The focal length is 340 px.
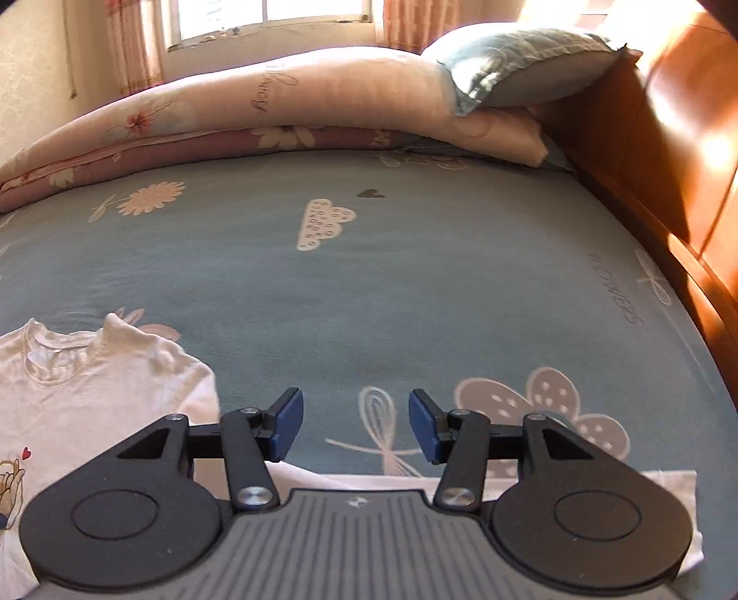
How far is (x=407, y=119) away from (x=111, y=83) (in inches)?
98.42

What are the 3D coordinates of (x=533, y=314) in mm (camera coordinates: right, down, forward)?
(181, -4, 321)

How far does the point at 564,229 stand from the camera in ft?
1.456

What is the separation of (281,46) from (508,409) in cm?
231.4

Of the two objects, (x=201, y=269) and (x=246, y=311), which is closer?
(x=246, y=311)

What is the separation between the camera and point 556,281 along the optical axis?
14.08 inches

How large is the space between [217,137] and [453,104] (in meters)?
0.505

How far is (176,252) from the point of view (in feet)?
1.353

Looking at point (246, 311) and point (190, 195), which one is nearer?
point (246, 311)

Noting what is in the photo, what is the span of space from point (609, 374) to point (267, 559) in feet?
1.113

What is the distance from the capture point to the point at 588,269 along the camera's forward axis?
0.374m

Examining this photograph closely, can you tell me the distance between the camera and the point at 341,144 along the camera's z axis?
0.669m

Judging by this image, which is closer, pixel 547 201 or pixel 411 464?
pixel 411 464

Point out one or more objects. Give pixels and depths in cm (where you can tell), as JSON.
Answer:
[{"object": "sleeve", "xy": [664, 485]}, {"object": "sheet", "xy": [415, 286], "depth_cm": 35.1}]

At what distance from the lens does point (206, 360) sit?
0.285 m

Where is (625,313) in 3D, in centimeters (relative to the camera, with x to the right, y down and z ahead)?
(31.8, -0.6, 31.8)

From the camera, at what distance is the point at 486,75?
48.6 centimetres

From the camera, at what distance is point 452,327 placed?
31.2 cm
